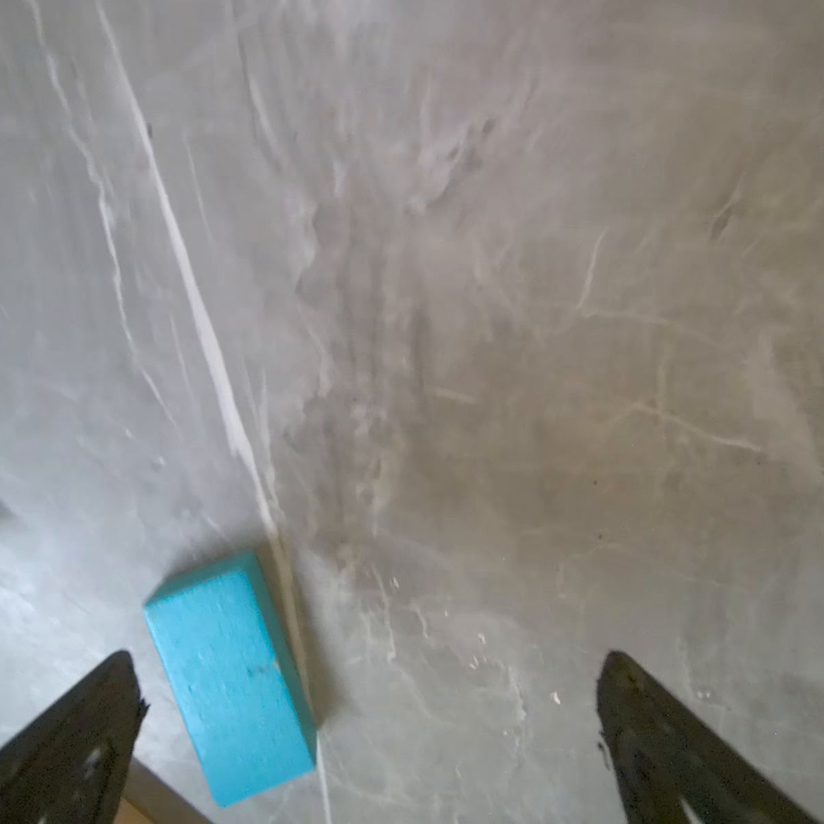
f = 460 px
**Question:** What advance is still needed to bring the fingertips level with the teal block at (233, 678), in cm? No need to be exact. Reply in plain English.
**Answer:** Along the tool axis, the teal block at (233, 678) sits beyond the tool tip by 2 centimeters.

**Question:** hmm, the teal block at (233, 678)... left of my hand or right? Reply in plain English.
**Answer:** To bring the tool in line with the teal block at (233, 678), nudge it left.

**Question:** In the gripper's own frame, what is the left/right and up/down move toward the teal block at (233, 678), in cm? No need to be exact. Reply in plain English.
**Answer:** The sideways and vertical offset from the gripper's axis to the teal block at (233, 678) is 3 centimeters to the left and 3 centimeters down.

